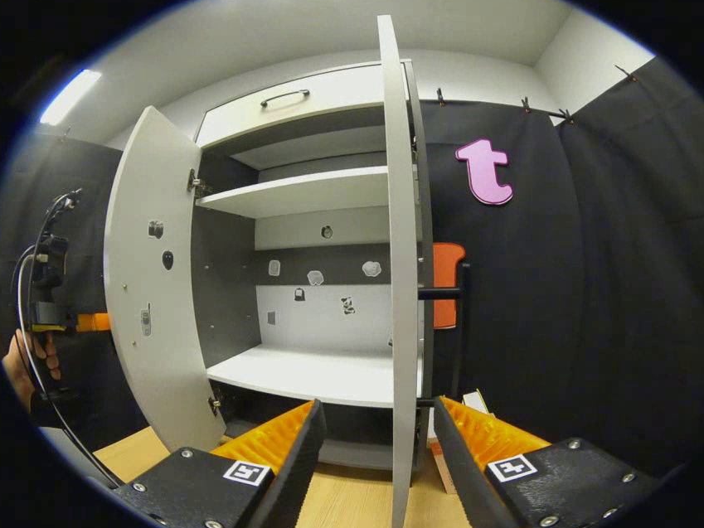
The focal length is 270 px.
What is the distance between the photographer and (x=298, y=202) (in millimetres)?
594

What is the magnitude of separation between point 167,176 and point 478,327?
3.157ft

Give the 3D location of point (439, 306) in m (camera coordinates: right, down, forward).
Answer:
(0.273, 0.148, 0.782)

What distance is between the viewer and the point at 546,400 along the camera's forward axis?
0.639 m

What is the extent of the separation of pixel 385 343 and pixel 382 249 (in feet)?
0.939

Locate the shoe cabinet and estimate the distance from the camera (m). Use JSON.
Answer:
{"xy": [307, 225], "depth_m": 0.731}

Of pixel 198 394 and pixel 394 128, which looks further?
pixel 198 394

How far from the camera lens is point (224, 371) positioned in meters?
0.547

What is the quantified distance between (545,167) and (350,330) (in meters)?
0.938

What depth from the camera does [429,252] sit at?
1.250 feet

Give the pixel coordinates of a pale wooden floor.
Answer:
(348, 515)

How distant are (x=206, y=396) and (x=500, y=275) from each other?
0.927m

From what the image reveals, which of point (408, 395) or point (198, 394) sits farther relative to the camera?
point (198, 394)

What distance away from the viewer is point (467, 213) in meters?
0.795

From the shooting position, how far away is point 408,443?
14.5cm

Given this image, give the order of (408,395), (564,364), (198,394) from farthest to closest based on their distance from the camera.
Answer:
1. (564,364)
2. (198,394)
3. (408,395)

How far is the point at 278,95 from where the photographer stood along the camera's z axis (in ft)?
1.480

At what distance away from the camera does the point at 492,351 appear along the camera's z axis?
0.734m

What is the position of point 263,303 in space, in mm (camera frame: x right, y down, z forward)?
(-274, 134, 775)
